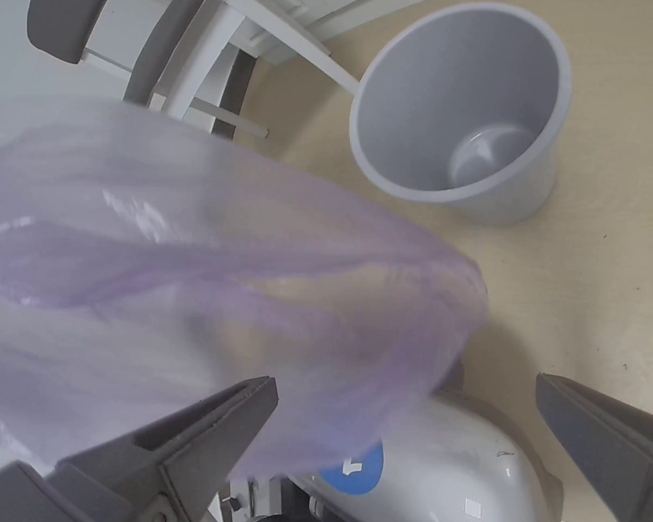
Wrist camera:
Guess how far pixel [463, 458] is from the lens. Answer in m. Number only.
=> 0.18
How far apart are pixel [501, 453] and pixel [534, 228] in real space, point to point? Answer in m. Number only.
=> 0.32
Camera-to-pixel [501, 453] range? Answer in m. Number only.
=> 0.18
